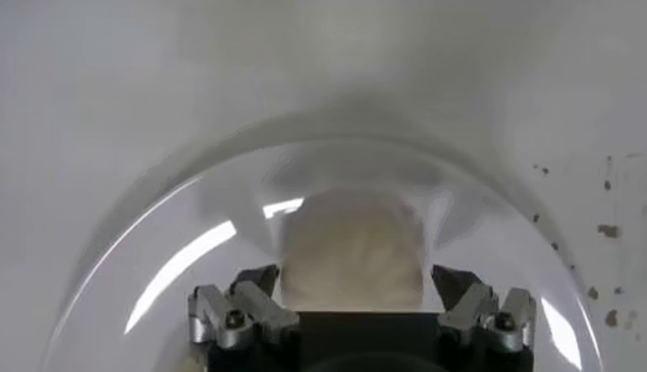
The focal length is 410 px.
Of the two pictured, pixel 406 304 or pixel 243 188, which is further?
pixel 406 304

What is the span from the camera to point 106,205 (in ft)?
0.792

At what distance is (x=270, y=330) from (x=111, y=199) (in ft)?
0.493

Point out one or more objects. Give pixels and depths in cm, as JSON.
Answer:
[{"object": "plate", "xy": [184, 273], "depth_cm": 23.6}, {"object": "bun", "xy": [351, 249], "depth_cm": 24.0}, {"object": "tabletop", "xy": [606, 233], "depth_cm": 25.3}]

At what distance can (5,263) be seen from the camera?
0.783ft

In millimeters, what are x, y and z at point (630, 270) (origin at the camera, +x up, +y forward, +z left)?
(-54, 253, -196)

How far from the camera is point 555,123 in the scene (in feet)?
0.832

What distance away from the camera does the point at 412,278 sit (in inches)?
9.84

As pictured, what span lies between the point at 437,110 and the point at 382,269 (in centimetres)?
10.4

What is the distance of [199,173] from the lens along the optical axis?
8.87 inches

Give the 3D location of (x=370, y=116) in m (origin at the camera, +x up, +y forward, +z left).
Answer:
(0.043, 0.248, -0.029)

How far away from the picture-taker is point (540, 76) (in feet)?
0.833

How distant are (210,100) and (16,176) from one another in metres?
0.120

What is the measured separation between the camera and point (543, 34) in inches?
10.02

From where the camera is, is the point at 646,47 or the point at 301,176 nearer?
the point at 301,176

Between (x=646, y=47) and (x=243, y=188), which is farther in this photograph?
(x=646, y=47)

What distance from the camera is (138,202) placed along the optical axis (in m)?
0.242

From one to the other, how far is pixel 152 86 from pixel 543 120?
24.3 centimetres
